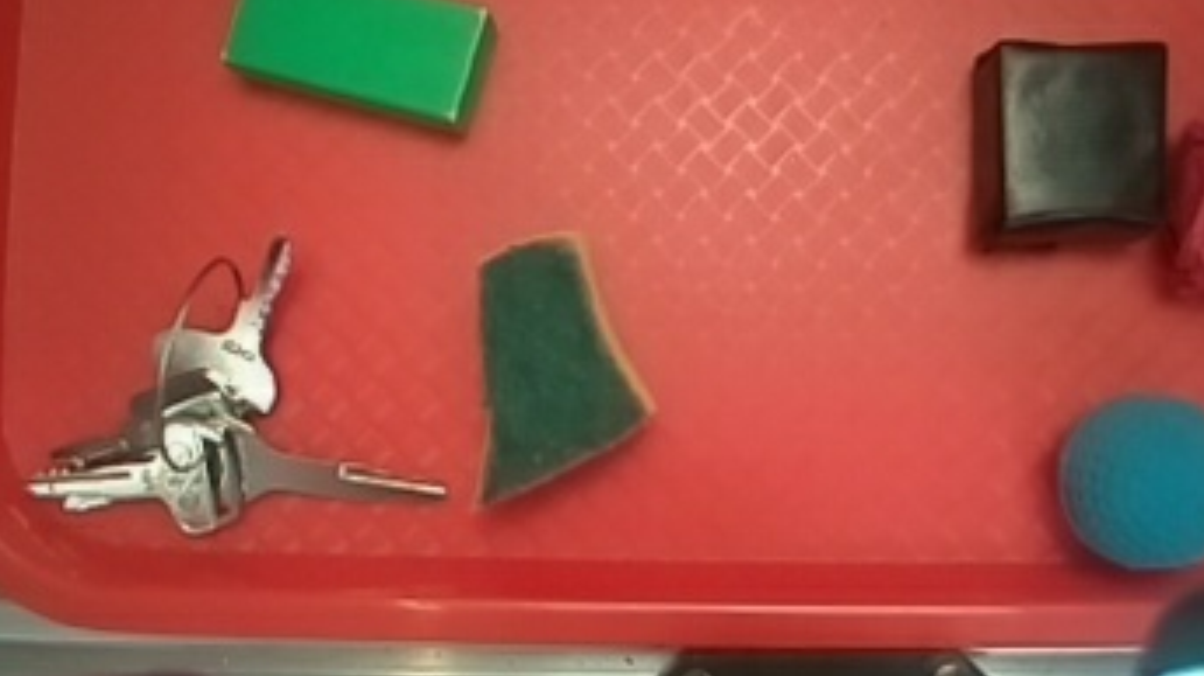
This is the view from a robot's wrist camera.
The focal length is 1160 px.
(1) If the keys @ (204, 429) tows the blue ball @ (1153, 478) behind it, which way is the pair heading in the image, left or right?
Solution: Left.
(2) Sliding a ruler held flat across the picture from its top edge downward, which of the blue ball @ (1153, 478) or the yellow-and-green sponge @ (558, 369) does the ruler reach first?
Solution: The yellow-and-green sponge.
(3) If the yellow-and-green sponge @ (558, 369) were shoved straight toward the green block @ (365, 47), which way would it slide in the camera's view, left or right?
Solution: Left.
(4) If a divider were set up midway between the blue ball @ (1153, 478) and the keys @ (204, 429), which compartment would the blue ball @ (1153, 478) end up in, from the camera's view: right or left?
Solution: Right.
(5) Hit the green block @ (365, 47) from its left side, as seen in the image: would it move toward the picture's middle?
Solution: Yes.
(6) With y measured upward from the image's bottom edge, is the y of the green block @ (365, 47) greater than the y of the yellow-and-green sponge @ (558, 369)?
Solution: Yes.
